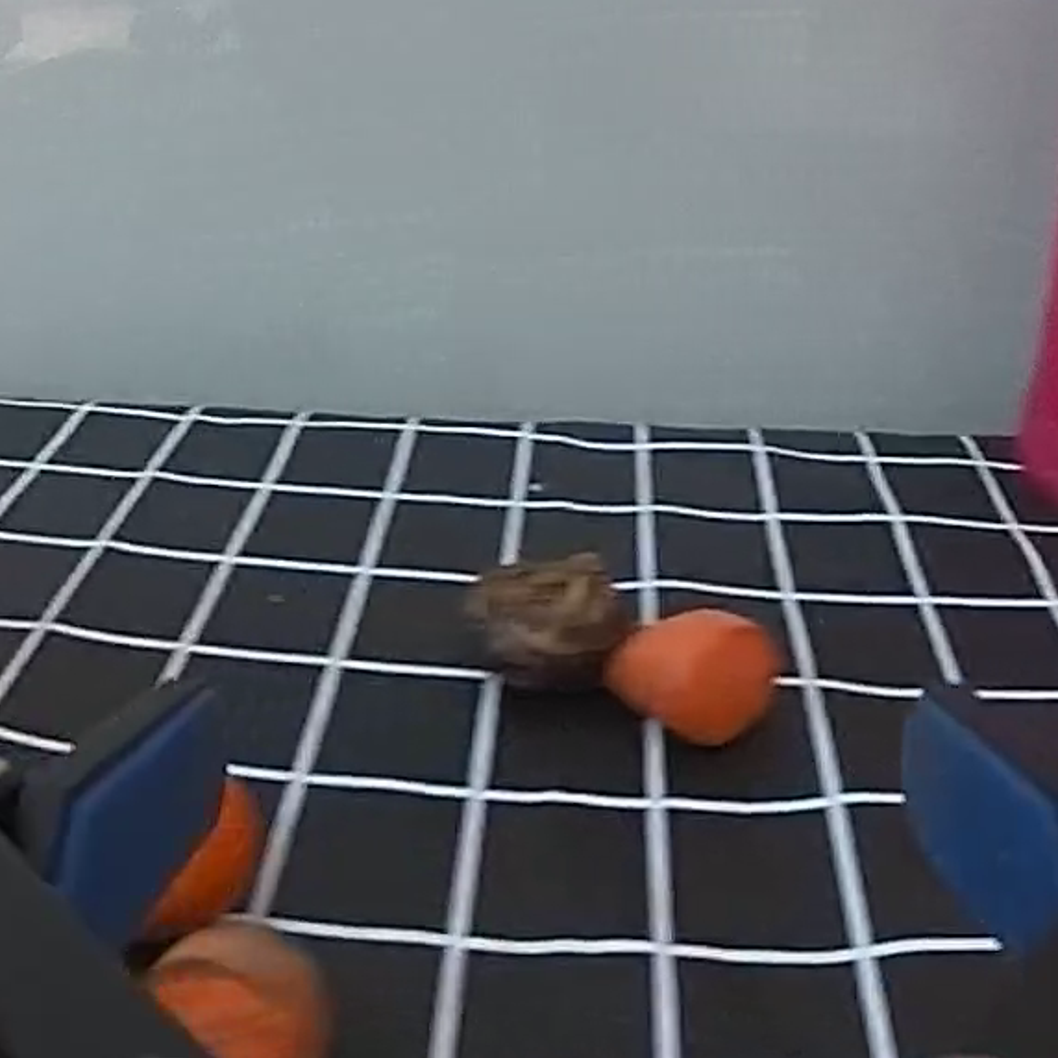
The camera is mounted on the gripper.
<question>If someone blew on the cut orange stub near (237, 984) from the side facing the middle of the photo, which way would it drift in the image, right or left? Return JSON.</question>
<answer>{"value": "left"}</answer>
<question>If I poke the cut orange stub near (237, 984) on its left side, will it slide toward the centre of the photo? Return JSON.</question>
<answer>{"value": "yes"}</answer>
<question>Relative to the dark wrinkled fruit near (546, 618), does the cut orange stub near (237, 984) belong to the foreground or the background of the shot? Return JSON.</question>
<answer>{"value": "the foreground"}</answer>
